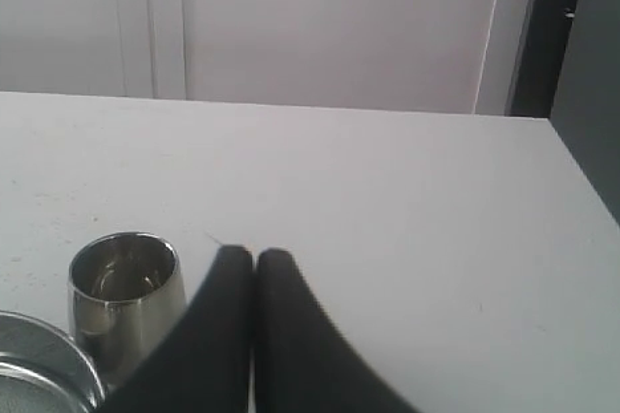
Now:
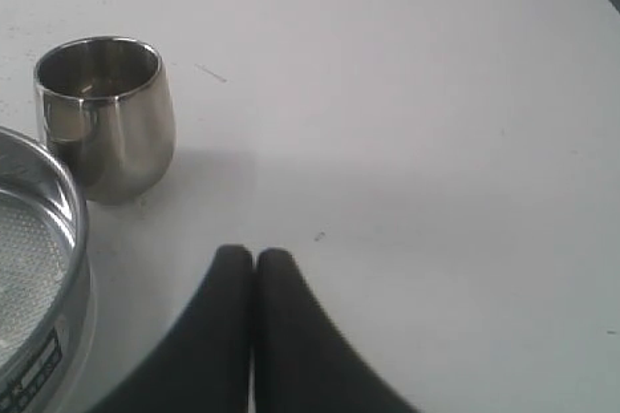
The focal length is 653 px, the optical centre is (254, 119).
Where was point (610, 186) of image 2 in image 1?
[578, 364]
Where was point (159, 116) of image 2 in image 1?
[175, 307]
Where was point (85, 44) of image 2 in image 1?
[112, 240]
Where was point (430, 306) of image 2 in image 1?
out of view
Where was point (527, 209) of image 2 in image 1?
[504, 389]
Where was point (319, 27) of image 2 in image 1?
[316, 190]
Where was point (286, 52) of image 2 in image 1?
[286, 218]
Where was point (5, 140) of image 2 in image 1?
[40, 332]
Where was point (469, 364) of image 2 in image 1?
out of view
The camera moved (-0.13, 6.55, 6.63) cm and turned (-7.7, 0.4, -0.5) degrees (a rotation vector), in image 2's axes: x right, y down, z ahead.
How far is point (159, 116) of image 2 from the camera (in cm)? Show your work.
In image 1: (175, 307)
Lens distortion: small
Corrected for the turn = (175, 307) rotated by (7.7, -0.4, 0.5) degrees = (171, 214)
Disparity in y = 214 - 116 = 98 px
Pixels from centre = 214 - 119 = 95 px
Depth = (focal length * move down - pixels from centre * move ahead) / disparity = (653 * 6.55 - 95 * 6.63) / 98 = (4277.15 - 629.85) / 98 = 3647.3 / 98 = 37.2 cm
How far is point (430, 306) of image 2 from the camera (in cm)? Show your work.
In image 1: out of view, so can't triangulate
Depth by eye: about 33.4 cm
